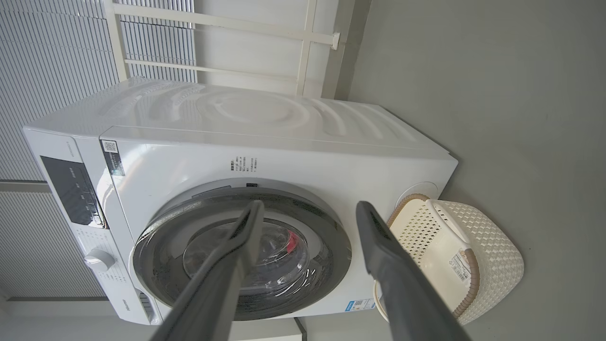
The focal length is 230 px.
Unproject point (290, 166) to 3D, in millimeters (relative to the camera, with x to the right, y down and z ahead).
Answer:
(-22, -47, 450)

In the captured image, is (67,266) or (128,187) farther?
(67,266)

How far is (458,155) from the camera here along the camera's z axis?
54.3cm

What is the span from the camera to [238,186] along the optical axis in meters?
0.434

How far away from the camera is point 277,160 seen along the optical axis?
0.438m

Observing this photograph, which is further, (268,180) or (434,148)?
(434,148)

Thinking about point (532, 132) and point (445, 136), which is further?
point (445, 136)

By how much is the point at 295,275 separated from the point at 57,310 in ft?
7.983

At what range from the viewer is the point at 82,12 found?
978 millimetres

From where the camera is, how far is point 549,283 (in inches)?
14.04

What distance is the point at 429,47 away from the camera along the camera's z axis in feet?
2.118

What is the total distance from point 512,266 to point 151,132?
2.157ft

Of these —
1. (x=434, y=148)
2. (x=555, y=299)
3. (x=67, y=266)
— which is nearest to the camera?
(x=555, y=299)

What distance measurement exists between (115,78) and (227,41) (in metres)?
0.605

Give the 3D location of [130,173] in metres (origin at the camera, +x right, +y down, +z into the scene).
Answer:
(-0.307, -0.030, 0.411)

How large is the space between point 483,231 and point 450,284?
222mm

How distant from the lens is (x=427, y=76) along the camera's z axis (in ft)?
2.142

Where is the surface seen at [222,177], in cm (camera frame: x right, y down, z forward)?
(-15.3, -2.4, 44.5)

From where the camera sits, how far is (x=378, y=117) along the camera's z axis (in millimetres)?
733

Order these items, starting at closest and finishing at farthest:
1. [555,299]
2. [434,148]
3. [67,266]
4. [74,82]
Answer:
[555,299], [434,148], [74,82], [67,266]

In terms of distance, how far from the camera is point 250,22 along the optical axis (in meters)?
1.083

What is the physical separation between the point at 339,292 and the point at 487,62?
2.338 feet

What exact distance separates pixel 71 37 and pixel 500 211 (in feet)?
5.753
